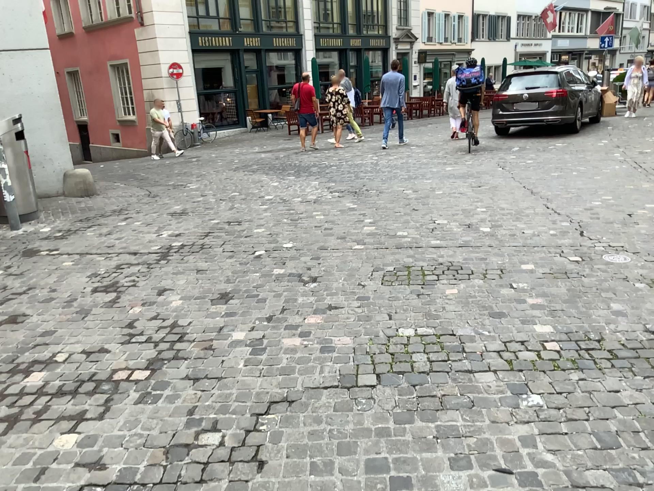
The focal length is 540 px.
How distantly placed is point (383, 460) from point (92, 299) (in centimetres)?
274

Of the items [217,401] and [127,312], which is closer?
[217,401]

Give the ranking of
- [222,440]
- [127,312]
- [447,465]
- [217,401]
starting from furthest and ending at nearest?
[127,312], [217,401], [222,440], [447,465]

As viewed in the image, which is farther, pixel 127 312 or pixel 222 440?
pixel 127 312

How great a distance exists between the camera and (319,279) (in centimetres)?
407

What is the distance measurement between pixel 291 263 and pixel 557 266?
2.03 metres

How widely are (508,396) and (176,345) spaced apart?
73.4 inches

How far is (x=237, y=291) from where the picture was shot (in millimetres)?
3941

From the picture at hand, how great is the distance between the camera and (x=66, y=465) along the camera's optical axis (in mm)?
2268

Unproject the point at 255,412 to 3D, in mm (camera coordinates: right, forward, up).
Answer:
(-305, 2508, -766)

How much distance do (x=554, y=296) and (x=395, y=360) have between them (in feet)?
4.19

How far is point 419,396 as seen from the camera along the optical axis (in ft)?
8.28

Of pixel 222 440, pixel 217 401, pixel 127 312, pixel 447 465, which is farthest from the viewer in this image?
pixel 127 312

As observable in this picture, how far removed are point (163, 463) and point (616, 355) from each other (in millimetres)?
2197

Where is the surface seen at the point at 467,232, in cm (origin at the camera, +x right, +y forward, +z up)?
(133, 494, 12)

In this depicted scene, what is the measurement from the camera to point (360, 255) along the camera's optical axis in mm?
4504

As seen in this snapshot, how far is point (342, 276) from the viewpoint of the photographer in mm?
4082

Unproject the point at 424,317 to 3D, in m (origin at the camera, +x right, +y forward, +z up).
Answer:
(0.63, 3.32, -0.44)

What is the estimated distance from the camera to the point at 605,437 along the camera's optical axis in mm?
2152

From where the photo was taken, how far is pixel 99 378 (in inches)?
114

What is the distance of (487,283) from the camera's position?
373cm

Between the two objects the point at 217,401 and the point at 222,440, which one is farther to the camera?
the point at 217,401

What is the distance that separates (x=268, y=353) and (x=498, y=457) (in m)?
1.38
